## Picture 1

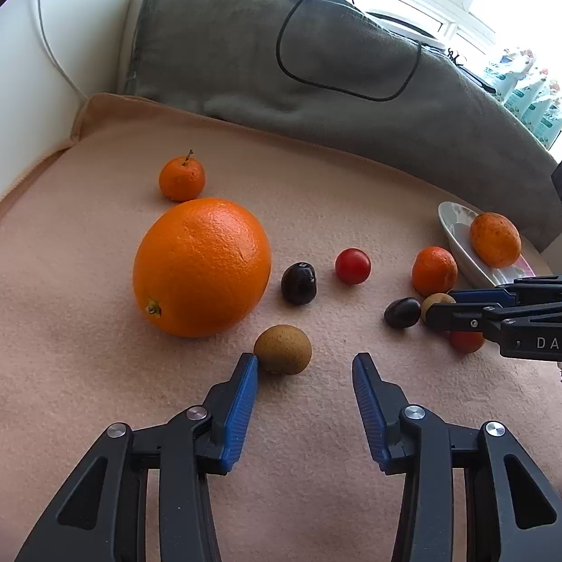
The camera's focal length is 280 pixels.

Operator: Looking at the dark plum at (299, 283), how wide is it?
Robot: The real-world width of the dark plum at (299, 283) is close to 2 centimetres.
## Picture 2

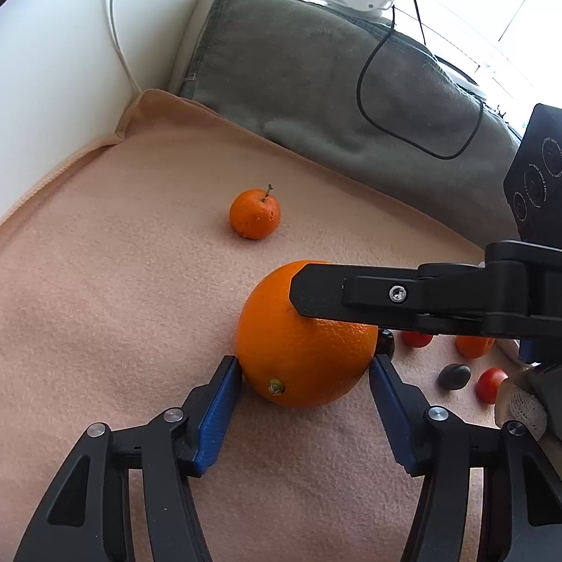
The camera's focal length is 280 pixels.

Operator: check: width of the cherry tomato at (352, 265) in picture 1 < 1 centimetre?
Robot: no
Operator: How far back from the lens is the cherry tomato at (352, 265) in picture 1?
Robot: Relative to the camera, the cherry tomato at (352, 265) in picture 1 sits at a depth of 18 centimetres.
